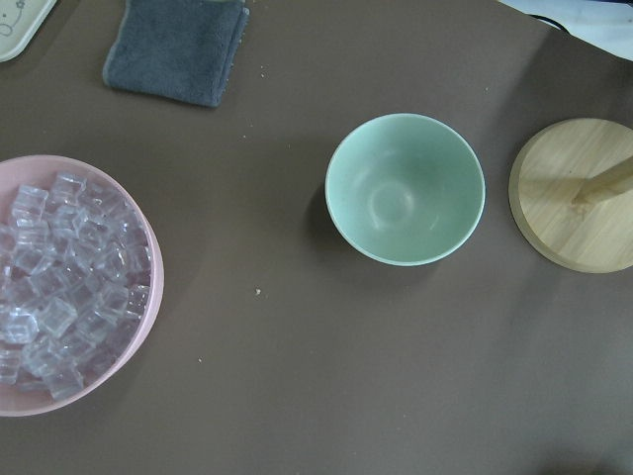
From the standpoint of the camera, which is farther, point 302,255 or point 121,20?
point 121,20

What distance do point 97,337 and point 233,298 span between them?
4.71 inches

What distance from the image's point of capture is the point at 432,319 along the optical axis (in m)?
0.422

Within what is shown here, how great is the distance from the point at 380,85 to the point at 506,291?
23.6 cm

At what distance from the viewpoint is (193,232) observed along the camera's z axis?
445 mm

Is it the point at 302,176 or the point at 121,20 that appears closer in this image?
the point at 302,176

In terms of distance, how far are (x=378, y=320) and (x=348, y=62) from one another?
10.27 inches

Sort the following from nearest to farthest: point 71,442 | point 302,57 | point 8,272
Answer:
point 8,272 → point 71,442 → point 302,57

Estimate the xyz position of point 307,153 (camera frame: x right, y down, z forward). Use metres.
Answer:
(-0.011, -0.082, 0.454)

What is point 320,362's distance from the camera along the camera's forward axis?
41.8 centimetres

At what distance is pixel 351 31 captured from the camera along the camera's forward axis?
1.560 ft

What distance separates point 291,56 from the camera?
0.473m

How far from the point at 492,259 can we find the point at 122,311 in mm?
329

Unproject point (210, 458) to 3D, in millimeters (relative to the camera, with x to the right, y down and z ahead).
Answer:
(-96, 198, 407)

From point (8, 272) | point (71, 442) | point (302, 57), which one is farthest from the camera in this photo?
point (302, 57)

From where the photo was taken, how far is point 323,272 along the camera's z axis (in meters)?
0.433

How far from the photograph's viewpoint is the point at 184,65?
1.524 ft

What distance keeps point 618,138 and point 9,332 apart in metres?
0.566

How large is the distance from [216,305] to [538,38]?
16.50 inches

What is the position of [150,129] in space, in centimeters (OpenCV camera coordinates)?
(-17.0, -10.9, 46.6)

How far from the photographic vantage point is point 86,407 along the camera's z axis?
419 mm

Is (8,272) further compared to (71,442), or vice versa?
(71,442)

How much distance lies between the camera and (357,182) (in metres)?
0.424
